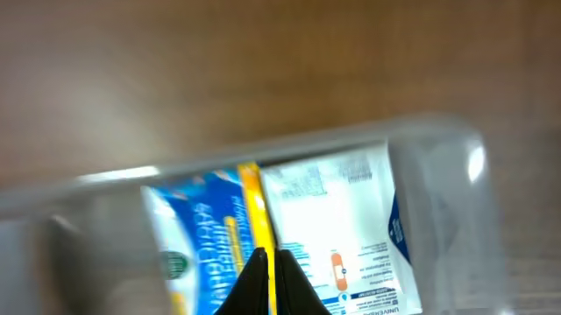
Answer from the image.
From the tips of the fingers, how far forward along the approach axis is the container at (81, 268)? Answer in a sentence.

Counting only the direction the gripper points, the container is ahead of the jaw tips by 104 mm.

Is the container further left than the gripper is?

yes

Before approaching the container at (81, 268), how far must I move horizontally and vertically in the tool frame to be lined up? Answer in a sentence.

To center the container at (81, 268) on the tool axis, the gripper moves 167 mm to the left and 114 mm down.

